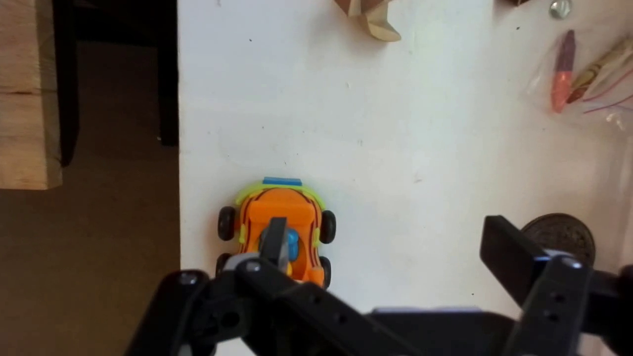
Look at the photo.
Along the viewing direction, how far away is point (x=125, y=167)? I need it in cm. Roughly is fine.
97
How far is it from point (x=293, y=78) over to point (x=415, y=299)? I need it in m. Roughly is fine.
0.23
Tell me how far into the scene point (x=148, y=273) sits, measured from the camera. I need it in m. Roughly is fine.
1.06
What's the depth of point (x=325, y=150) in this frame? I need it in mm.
309
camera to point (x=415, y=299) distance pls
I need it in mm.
349
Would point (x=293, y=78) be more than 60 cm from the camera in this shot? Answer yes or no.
No.
